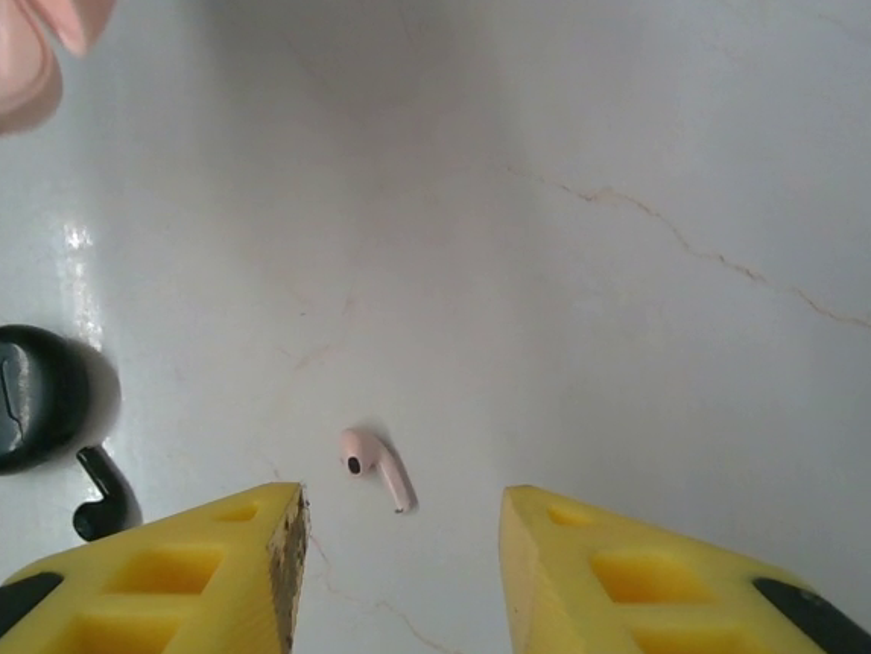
Question: Of the two ends of the x-interval covering the black earbud located at (x=107, y=492) and the pink earbud located at (x=368, y=449), which, right or left, is set by the black earbud located at (x=107, y=492)?
[A] left
[B] right
Answer: A

Question: In a horizontally mirrored copy of this shot, the pink earbud located at (x=368, y=449) sits on which side of the black earbud located at (x=107, y=492), right or left?
[A] left
[B] right
Answer: A

Question: To centre the black case located at (x=6, y=397) by extending the frame, which side should I extend, right or left?
[A] right
[B] left
Answer: B

